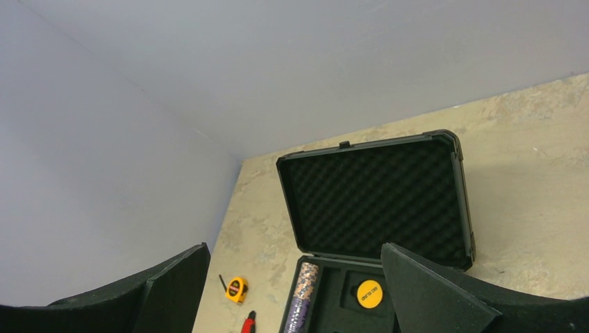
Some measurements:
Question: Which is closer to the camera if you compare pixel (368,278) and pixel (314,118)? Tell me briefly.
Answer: It's pixel (368,278).

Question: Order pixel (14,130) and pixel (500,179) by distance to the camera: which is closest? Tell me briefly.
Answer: Closer: pixel (500,179)

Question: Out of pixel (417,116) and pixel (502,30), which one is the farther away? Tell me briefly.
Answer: That would be pixel (417,116).

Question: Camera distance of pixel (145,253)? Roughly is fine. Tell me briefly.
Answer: Somewhere near 80 centimeters.

